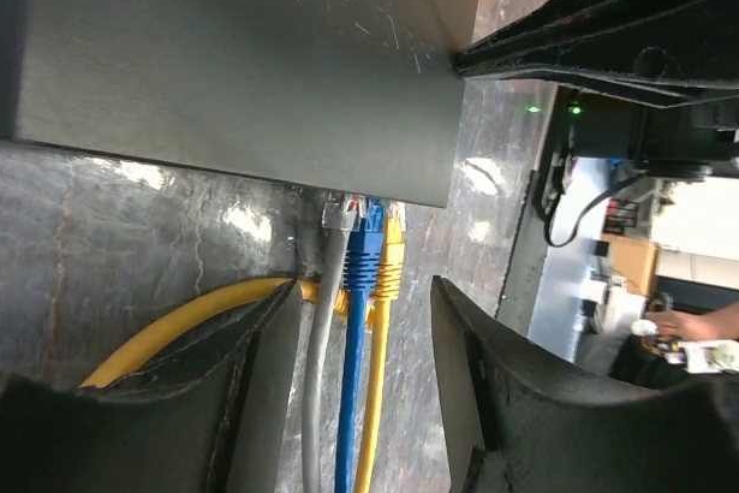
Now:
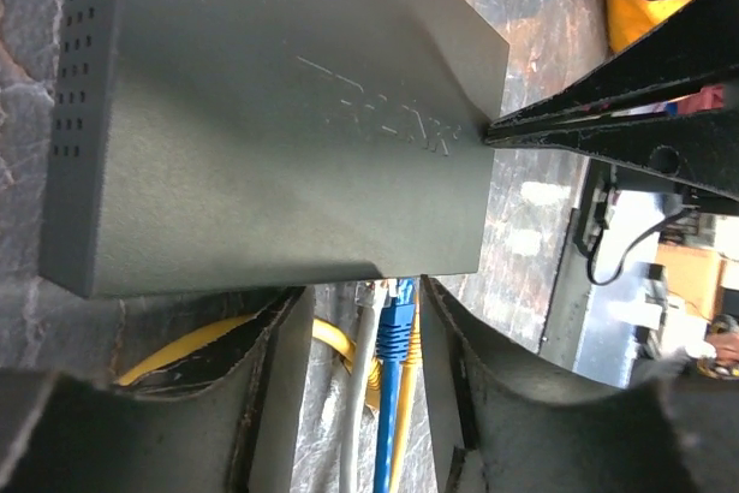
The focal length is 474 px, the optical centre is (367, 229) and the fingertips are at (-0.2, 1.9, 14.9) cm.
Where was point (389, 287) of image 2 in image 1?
[358, 210]
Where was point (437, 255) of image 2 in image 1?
[408, 182]
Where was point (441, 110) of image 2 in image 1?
[415, 25]
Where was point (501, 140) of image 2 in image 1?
[474, 66]
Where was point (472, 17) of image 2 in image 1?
out of view
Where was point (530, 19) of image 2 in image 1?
out of view
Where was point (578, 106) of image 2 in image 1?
[559, 19]
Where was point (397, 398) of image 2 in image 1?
[367, 333]
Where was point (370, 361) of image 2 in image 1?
[337, 291]
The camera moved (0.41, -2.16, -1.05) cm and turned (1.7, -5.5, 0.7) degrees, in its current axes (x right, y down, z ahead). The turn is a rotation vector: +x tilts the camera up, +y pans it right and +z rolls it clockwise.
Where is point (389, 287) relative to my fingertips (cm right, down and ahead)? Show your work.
Match in image 1: (358, 210)
Lens distortion: small
Corrected for the turn = (358, 210) rotated by (-1.7, 5.5, -0.7) degrees = (403, 224)
Parallax in y = 224 - 287 = -63 px
Pixels from centre = 224 - 229 = -5 px
Depth = (focal length * move down - pixels from centre * move ahead) / parallax = (474 * (-2.16) - (-5) * (-1.05)) / (-63) = (-1023.84 - 5.25) / (-63) = -1029.09 / (-63) = 16.3 cm
Right of the camera = (x - centre x) * depth / focal length = (389 - 367) * 16.3 / 474 = 0.8 cm
Down from the camera = (y - centre y) * depth / focal length = (287 - 229) * 16.3 / 474 = 2.0 cm
From the fingertips = (right, down, depth) - fingertips = (0.8, 2.0, 16.3) - (-0.2, 1.9, 14.9) = (1.0, 0.1, 1.4) cm
Between the fingers? maybe
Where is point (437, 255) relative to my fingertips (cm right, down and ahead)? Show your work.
Match in image 1: (408, 182)
Lens distortion: small
Corrected for the turn = (408, 182) rotated by (-1.7, 5.5, -0.7) degrees = (454, 195)
Parallax in y = 195 - 255 = -60 px
Pixels from centre = 195 - 229 = -34 px
Depth = (focal length * move down - pixels from centre * move ahead) / parallax = (474 * (-2.16) - (-34) * (-1.05)) / (-60) = (-1023.84 - 35.7) / (-60) = -1059.54 / (-60) = 17.7 cm
Right of the camera = (x - centre x) * depth / focal length = (437 - 367) * 17.7 / 474 = 2.6 cm
Down from the camera = (y - centre y) * depth / focal length = (255 - 229) * 17.7 / 474 = 1.0 cm
From the fingertips = (right, down, depth) - fingertips = (2.6, 1.0, 17.7) - (-0.2, 1.9, 14.9) = (2.8, -0.9, 2.8) cm
Between the fingers? no
